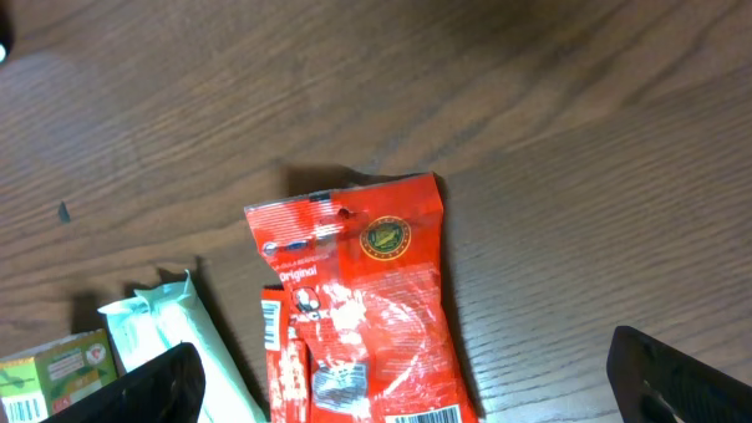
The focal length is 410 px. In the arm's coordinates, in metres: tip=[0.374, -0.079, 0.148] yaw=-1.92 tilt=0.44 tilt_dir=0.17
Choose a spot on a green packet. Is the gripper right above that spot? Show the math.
Green packet: pixel (51, 375)
Where the gripper would land: (454, 267)
Error right in the picture ≈ -0.267 m
Error up in the picture ≈ -0.080 m
Picture right, in the arm's axes = (cos(yaw), sin(yaw)) = (cos(-1.92), sin(-1.92)) = (-0.342, -0.940)
Picture up, in the arm's axes = (-sin(yaw), cos(yaw)) = (0.940, -0.342)
Move = error right * picture right + error up * picture up = -0.267 * (-0.342, -0.940) + (-0.080) * (0.940, -0.342) = (0.016, 0.278) m
Target = tip + move = (0.374, -0.079) + (0.016, 0.278) = (0.390, 0.199) m
Distance to move = sqrt(0.016^2 + 0.278^2) = 0.278 m
Lined up (within 0.02 m)? 0.278 >= 0.02, so no
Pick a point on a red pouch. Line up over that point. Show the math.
Red pouch: pixel (286, 348)
Where the gripper would land: (454, 267)
Error right in the picture ≈ -0.109 m
Error up in the picture ≈ -0.059 m
Picture right, in the arm's axes = (cos(yaw), sin(yaw)) = (cos(-1.92), sin(-1.92)) = (-0.342, -0.940)
Picture up, in the arm's axes = (-sin(yaw), cos(yaw)) = (0.940, -0.342)
Move = error right * picture right + error up * picture up = -0.109 * (-0.342, -0.940) + (-0.059) * (0.940, -0.342) = (-0.018, 0.123) m
Target = tip + move = (0.374, -0.079) + (-0.018, 0.123) = (0.356, 0.044) m
Distance to move = sqrt((-0.018)^2 + 0.123^2) = 0.124 m
Lined up to begin with (within 0.02 m)? 0.124 >= 0.02, so no
